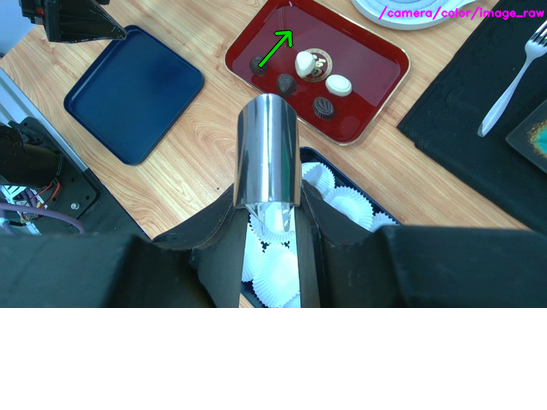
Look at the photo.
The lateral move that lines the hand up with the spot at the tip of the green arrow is three centimetres to the right.
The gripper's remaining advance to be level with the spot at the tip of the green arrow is thirty-four centimetres.
